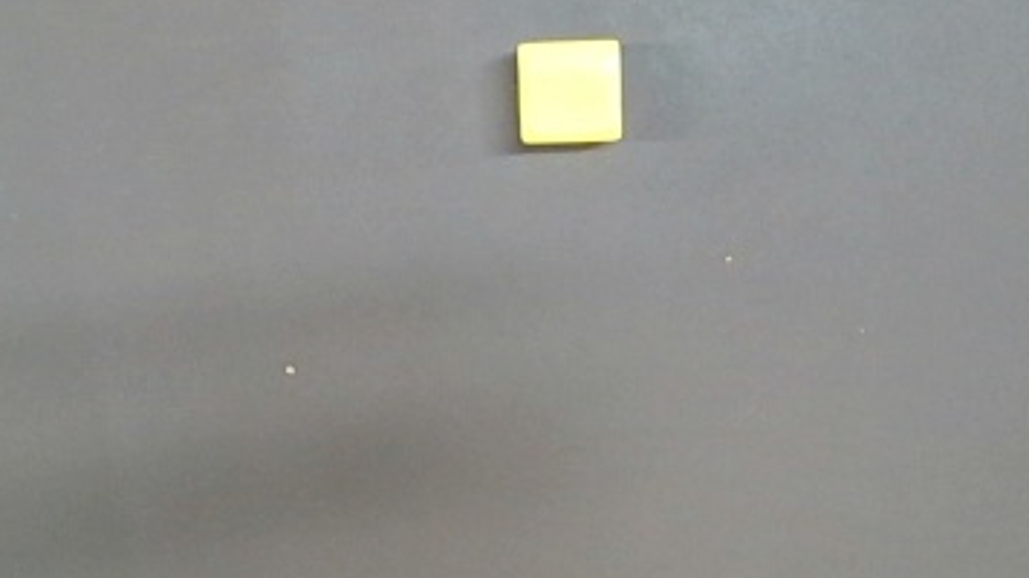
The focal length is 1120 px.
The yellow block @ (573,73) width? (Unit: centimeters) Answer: 5.0 cm
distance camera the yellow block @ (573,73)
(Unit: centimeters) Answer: 55.1 cm
